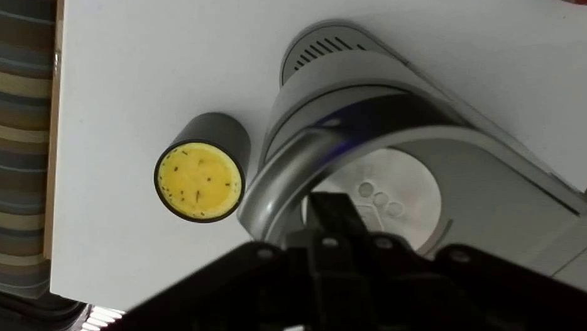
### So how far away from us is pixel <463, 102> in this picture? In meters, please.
0.512 m

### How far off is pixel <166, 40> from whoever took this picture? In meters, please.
0.490 m

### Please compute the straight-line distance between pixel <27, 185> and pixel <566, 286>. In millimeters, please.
668 mm

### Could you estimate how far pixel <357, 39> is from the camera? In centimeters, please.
46.2 cm

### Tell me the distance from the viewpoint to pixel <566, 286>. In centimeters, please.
11.6 cm

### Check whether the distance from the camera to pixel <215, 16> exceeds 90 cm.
no

